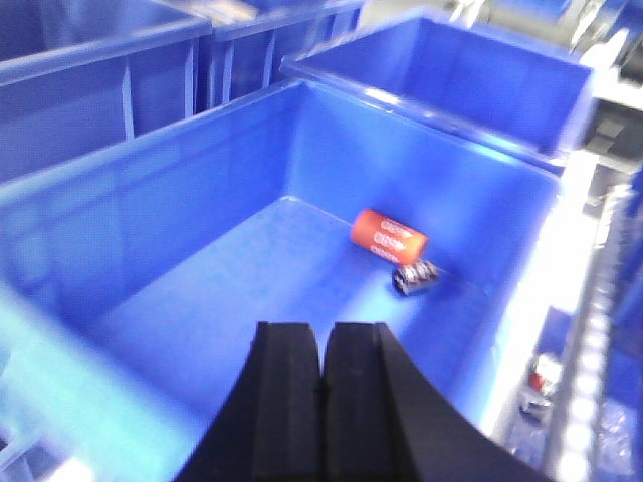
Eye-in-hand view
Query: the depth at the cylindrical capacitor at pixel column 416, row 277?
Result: 54.8 cm.
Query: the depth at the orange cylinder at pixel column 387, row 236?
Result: 57.6 cm.
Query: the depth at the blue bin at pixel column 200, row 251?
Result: 54.5 cm.
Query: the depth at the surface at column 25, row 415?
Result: 31.4 cm.
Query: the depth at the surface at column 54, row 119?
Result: 50.3 cm.
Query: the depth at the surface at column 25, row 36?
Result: 70.0 cm.
